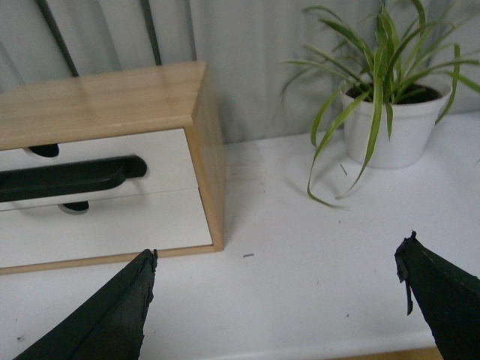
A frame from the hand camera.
Question: From the camera's view, does the gripper sit left or right of the white drawer at (162, 220)?
Answer: right

Question: gripper close to the black bar handle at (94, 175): should it move right or left to back off?
Answer: right

Question: Would the gripper's fingertips pass the black bar handle on a forward move of 30 cm?
Answer: yes

